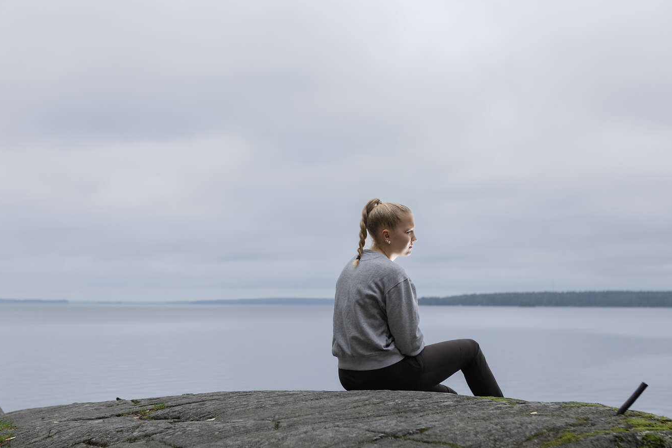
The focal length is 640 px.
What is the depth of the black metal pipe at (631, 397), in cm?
416.6
